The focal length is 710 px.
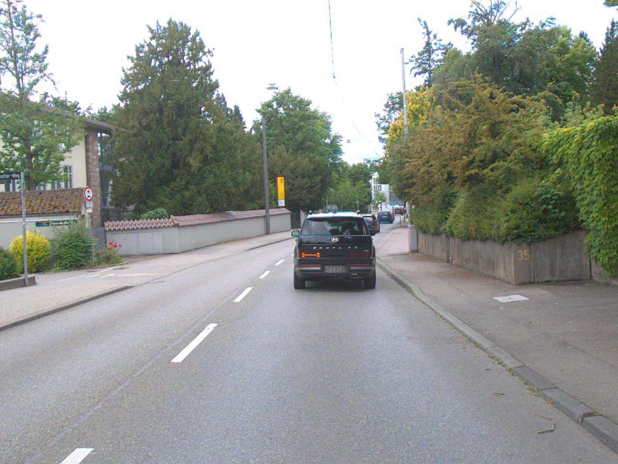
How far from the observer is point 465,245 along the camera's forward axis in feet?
63.7

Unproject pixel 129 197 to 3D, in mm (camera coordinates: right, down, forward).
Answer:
(-11552, -2088, 46292)

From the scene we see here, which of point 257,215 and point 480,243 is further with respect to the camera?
point 257,215

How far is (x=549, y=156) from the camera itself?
15915mm

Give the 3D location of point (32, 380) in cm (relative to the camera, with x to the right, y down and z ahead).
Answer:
(-276, 142, 723)

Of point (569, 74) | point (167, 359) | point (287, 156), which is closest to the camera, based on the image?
point (167, 359)

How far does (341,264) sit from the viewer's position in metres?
15.2

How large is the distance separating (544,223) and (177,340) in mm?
8249

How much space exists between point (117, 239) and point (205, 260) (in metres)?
7.11

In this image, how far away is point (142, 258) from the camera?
110 ft

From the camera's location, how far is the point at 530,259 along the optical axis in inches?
555

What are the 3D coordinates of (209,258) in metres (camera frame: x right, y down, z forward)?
(-4.52, 1.13, 32.65)

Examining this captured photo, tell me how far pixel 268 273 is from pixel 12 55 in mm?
21974

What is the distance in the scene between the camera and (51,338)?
33.4 feet

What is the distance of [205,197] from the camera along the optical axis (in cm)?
4373

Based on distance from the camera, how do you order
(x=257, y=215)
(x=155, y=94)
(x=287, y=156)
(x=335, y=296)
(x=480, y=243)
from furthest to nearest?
(x=287, y=156) → (x=257, y=215) → (x=155, y=94) → (x=480, y=243) → (x=335, y=296)

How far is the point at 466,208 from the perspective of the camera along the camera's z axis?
1889 centimetres

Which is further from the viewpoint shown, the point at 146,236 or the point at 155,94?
the point at 155,94

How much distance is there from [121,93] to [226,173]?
8.14 m

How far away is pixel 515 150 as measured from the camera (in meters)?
15.2

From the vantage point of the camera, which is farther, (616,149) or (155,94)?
(155,94)

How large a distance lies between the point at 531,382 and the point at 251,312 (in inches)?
243

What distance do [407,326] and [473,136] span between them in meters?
8.25
